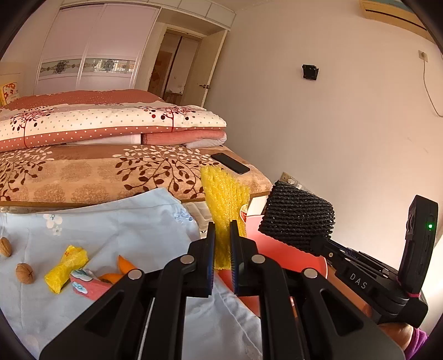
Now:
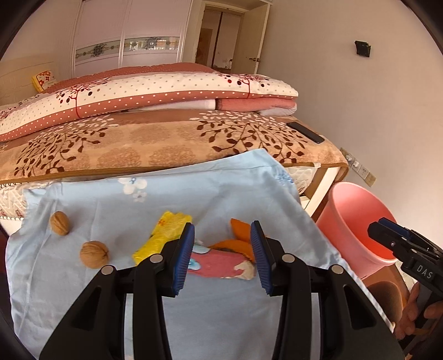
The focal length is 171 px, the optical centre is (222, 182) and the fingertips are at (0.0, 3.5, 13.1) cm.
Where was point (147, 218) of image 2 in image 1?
[61, 249]
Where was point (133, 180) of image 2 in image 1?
[52, 217]
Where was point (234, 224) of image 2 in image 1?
[119, 260]
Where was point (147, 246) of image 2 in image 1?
[53, 271]
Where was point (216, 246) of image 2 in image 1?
[102, 277]
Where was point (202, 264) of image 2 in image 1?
[87, 289]
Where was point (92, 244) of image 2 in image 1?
[22, 265]
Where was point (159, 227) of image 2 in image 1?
[64, 257]
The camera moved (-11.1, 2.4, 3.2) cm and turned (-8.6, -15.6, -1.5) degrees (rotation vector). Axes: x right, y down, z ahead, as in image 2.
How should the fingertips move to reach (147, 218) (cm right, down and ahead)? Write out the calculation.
Match in image 1: (61, 249)
Lens distortion: too large to triangulate
Depth by eye ≈ 21.8 cm
Right of the camera ≈ -10.4 cm
Down from the camera ≈ 4.9 cm
Offset = (right, down, depth) - fingertips = (-10.4, 4.9, 21.8) - (0.0, 3.5, 13.1) = (-10.4, 1.4, 8.7) cm
Between the fingers? no
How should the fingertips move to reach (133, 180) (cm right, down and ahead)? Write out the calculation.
Match in image 1: (52, 217)
Lens distortion: too large to triangulate
Depth by eye ≈ 24.4 cm
Right of the camera ≈ -14.1 cm
Down from the camera ≈ -0.3 cm
Offset = (right, down, depth) - fingertips = (-14.1, -0.3, 24.4) - (0.0, 3.5, 13.1) = (-14.1, -3.8, 11.3) cm
Between the fingers? no
